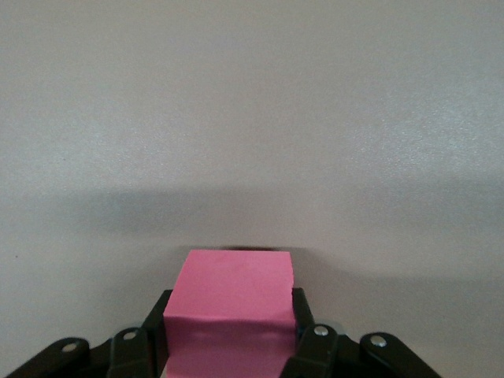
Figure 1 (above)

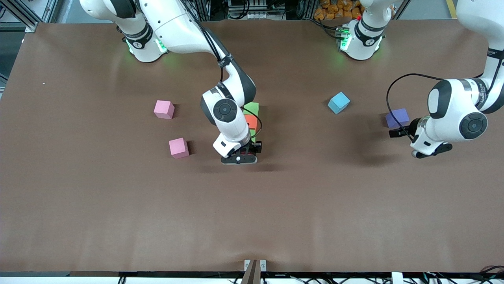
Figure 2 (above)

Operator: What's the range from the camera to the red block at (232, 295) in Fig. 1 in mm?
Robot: about 145 mm
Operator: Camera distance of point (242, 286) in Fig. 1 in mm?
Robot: about 152 mm
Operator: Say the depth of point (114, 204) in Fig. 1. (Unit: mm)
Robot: about 216 mm
